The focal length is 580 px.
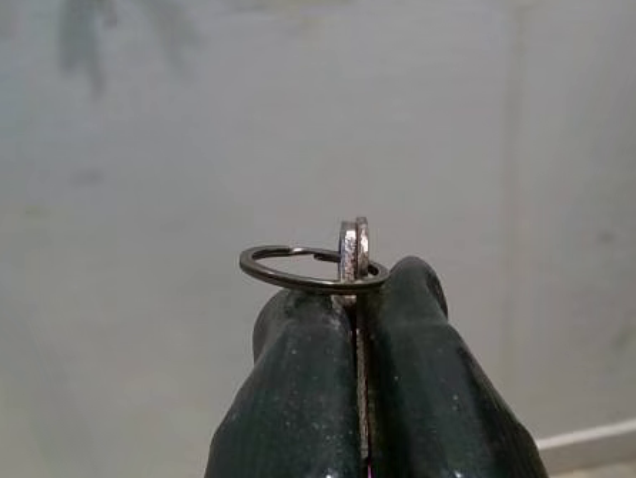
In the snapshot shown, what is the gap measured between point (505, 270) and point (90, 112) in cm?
52.4

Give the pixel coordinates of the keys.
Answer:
[335,263]

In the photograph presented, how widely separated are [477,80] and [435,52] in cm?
5.6

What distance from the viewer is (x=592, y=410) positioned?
0.888m

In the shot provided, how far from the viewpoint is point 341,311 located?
7.9 cm

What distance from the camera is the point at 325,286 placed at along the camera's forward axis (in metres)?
0.084

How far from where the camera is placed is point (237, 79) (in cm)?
56.7

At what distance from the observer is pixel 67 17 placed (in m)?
0.517

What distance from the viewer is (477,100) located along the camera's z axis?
61.6cm

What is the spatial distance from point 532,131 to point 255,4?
328 mm

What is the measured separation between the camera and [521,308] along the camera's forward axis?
781 mm

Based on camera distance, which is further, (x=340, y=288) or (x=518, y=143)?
(x=518, y=143)

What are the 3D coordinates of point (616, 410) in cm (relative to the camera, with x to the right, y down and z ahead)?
(46.5, 26.7, 89.5)

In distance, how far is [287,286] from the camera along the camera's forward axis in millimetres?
90

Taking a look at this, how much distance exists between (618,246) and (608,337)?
0.150 m

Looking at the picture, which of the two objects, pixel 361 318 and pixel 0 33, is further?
pixel 0 33

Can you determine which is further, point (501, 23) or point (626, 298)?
point (626, 298)

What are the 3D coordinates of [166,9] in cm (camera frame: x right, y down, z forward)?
(-14.0, -21.0, 52.7)
